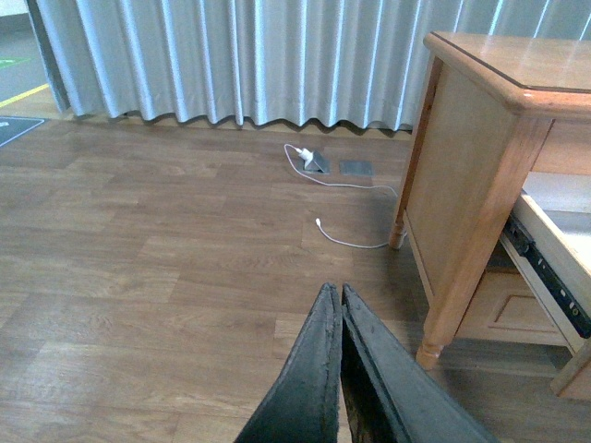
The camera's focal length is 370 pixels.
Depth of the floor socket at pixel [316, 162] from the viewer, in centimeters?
141.2 cm

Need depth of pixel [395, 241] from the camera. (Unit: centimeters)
100.3 cm

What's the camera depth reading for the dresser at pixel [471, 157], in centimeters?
50.6 cm

